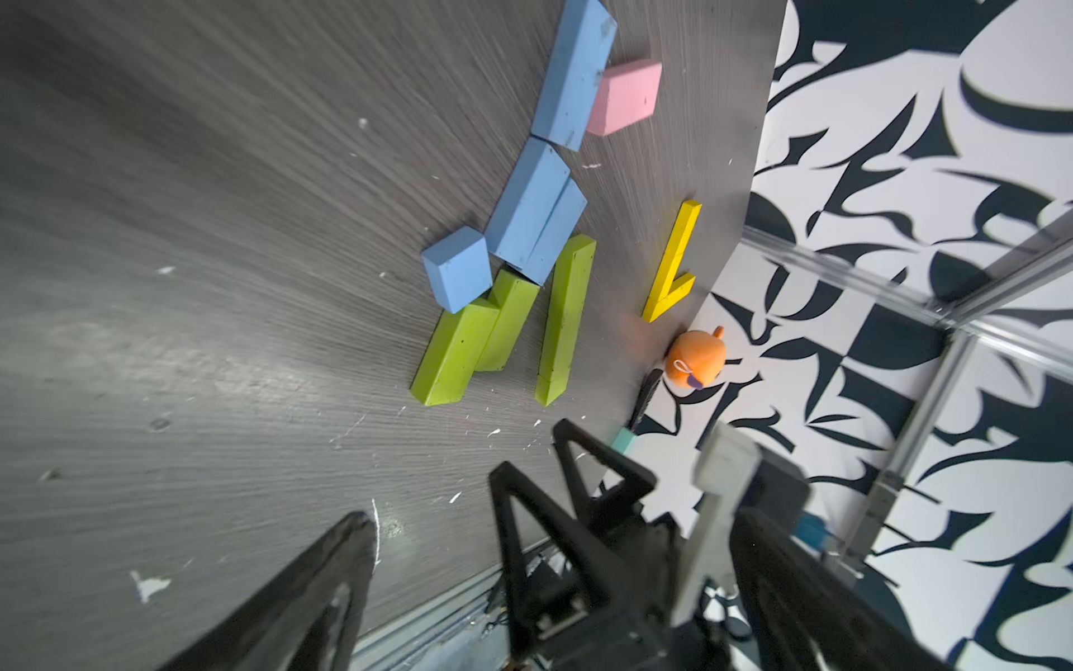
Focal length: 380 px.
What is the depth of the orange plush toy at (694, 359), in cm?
70.1
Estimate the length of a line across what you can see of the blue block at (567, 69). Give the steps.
Physical size ≈ 2.9 cm
Edge pixels: (548, 64), (601, 79)
Size in pixels = √((601 − 548)² + (79 − 64)²) = 55 px
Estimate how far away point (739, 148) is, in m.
0.520
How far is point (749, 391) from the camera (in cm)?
83.6
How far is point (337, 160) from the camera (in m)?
0.132
